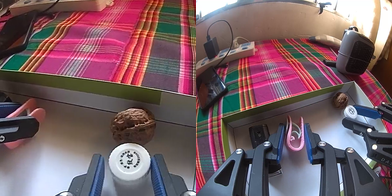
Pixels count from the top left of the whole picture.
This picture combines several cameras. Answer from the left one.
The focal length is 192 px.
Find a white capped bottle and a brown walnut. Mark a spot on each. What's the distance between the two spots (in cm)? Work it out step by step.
White capped bottle: at (129, 161), depth ≈ 11.5 cm
Brown walnut: at (133, 125), depth ≈ 12.7 cm
Gap across the image ≈ 2.2 cm
Depth gap = 12.7 − 11.5 = 1.2 cm
Straight-line distance = √(gap across the image² + depth gap²) = √(2.2² + 1.2²) = 2.5 cm
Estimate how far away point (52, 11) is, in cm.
33.1
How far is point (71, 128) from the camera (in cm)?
15.6
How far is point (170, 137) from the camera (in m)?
0.146
